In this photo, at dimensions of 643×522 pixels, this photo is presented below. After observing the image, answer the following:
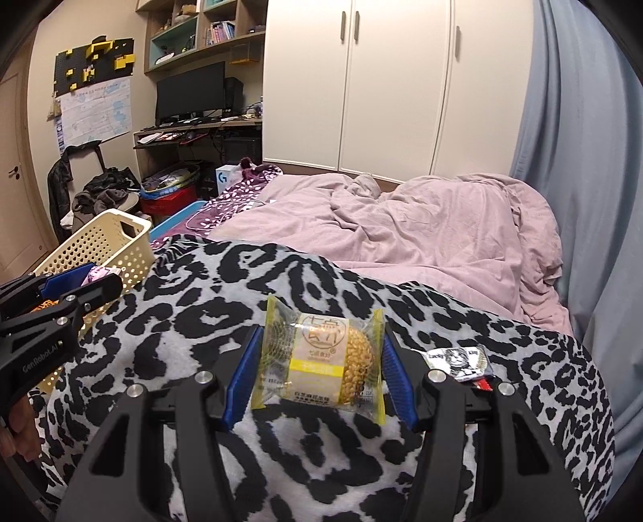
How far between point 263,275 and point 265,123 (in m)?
1.198

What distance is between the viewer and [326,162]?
1191mm

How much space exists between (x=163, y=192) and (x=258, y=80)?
3.490 ft

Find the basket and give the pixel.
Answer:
(101,245)

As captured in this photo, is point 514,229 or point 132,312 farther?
point 514,229

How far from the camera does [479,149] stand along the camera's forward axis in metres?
0.862

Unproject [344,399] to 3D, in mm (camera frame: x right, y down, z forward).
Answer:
(10, 56, 91)

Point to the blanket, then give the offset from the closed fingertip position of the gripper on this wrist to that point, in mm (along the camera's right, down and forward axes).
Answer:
(201, 317), offset (-122, 17, 97)

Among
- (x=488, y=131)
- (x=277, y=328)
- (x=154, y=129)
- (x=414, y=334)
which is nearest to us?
(x=277, y=328)

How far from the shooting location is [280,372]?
3.82 inches

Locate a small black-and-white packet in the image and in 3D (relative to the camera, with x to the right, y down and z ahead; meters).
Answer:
(458, 359), at (0.128, 0.088, 0.192)

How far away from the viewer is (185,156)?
2027 millimetres

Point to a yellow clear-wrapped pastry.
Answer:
(322, 361)

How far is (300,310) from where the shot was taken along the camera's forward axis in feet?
0.801

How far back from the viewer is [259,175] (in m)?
1.271

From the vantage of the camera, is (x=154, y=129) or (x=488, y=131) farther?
(x=154, y=129)

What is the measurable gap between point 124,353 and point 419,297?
1.051 ft

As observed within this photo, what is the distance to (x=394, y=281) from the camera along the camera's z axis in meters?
0.439

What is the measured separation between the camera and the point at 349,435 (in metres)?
0.150

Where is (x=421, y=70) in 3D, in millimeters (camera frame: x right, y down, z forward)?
(435, -845, 750)

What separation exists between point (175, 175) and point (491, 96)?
1959 millimetres
